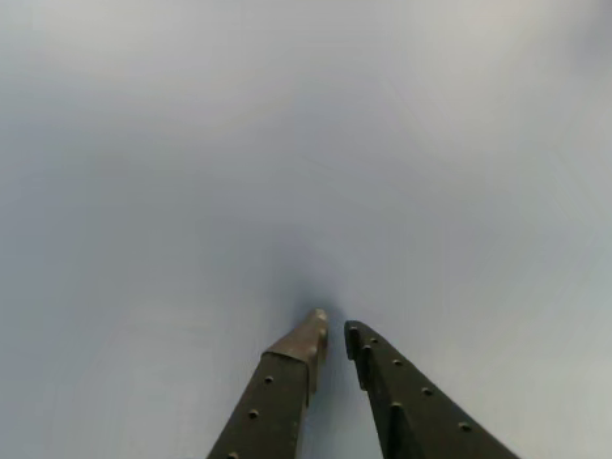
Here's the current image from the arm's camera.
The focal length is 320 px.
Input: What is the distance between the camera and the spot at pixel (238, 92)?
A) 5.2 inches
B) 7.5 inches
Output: A
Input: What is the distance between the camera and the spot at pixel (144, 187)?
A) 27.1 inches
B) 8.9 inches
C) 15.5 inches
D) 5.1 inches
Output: D
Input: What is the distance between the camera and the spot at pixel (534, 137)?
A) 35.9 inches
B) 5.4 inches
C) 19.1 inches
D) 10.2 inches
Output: B
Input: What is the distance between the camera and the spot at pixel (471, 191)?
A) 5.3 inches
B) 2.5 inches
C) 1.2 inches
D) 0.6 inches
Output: A
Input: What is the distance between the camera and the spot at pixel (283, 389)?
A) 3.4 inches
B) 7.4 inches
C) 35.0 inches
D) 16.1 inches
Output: A
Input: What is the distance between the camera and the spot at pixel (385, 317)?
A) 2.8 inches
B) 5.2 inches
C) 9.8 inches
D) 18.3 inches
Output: B
